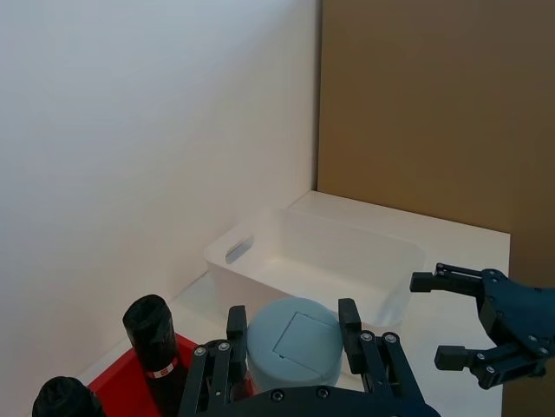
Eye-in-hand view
[INFO] camera-to-brown panel located at <434, 113> distance: 76.4 cm
[INFO] the surface at <143, 323> depth from viewpoint: 33.5 cm
[INFO] distance from camera to the surface at <230, 56>: 59.9 cm
[INFO] depth at the surface at <155, 398>: 38.4 cm
[INFO] the surface at <192, 172> depth value: 58.0 cm
